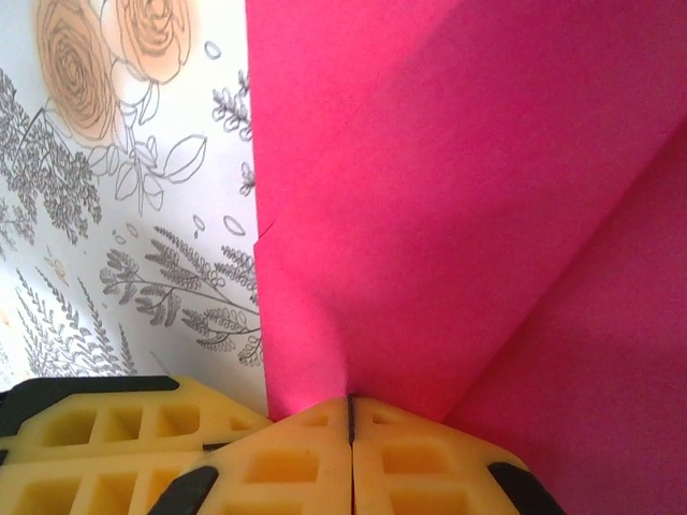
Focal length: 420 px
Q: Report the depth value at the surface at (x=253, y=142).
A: 8 cm, roughly.
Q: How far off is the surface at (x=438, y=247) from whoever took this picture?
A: 6 cm, roughly.
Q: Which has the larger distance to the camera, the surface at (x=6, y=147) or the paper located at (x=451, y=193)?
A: Looks like the surface at (x=6, y=147).
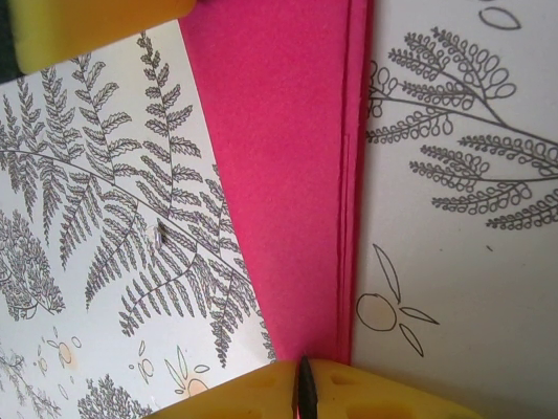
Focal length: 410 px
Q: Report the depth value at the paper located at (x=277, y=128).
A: 8 cm, roughly.
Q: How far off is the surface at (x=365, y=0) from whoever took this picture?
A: 7 cm, roughly.
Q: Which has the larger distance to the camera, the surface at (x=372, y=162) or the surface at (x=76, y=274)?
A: Looks like the surface at (x=76, y=274).
